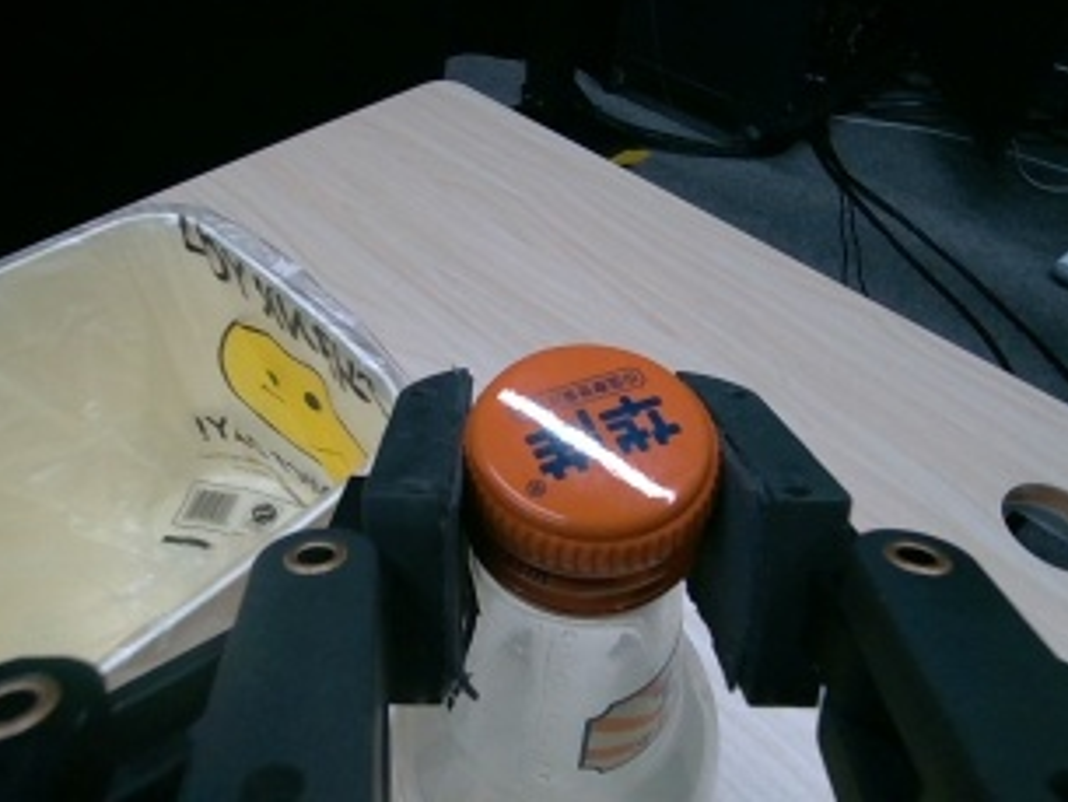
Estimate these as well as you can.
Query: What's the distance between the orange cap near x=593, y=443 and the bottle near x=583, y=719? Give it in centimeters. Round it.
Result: 3 cm
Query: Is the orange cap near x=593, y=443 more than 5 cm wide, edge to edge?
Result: no
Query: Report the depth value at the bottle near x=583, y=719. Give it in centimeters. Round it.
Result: 9 cm
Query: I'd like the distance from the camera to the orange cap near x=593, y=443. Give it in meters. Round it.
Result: 0.08 m
